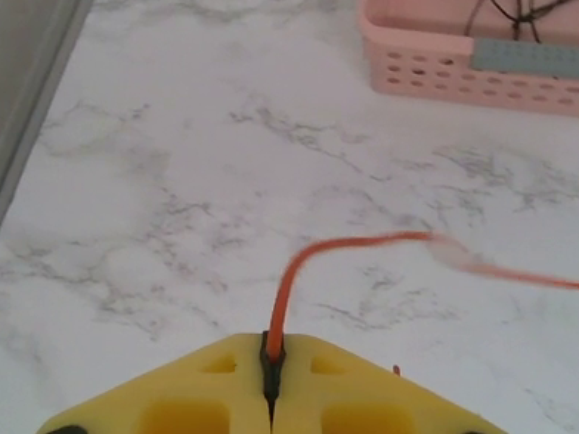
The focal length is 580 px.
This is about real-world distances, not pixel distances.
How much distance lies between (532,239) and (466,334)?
0.070 metres

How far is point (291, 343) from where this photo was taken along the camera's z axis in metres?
0.088

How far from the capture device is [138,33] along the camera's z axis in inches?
17.13

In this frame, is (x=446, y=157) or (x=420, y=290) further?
(x=446, y=157)

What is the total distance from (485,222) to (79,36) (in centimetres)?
33.4

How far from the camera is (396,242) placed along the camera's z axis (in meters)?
0.359

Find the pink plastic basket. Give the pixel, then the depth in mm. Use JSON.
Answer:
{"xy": [418, 59], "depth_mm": 335}

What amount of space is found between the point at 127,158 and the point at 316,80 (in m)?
0.144

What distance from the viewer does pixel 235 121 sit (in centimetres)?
40.0

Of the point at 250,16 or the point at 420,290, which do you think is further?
the point at 250,16

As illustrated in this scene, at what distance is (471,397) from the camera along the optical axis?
327 millimetres

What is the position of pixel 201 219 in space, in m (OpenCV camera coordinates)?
(-0.058, 0.001, 0.381)

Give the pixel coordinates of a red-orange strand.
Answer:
[344,245]

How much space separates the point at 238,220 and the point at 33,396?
169 millimetres

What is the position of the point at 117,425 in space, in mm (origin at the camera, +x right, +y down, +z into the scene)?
(-20, 24, 66)

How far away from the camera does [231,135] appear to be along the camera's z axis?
1.303 feet

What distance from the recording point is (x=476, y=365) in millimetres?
332

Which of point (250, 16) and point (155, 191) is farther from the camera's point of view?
point (250, 16)

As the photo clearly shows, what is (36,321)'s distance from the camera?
0.373 metres
